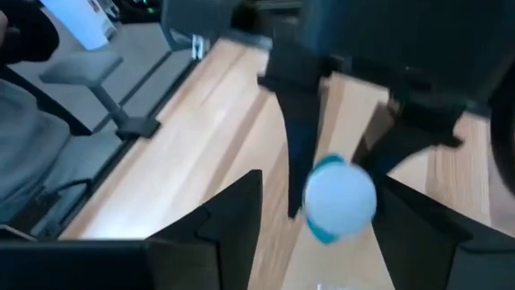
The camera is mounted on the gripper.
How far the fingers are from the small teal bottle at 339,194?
Around 0.019 m to the small teal bottle at 339,194.
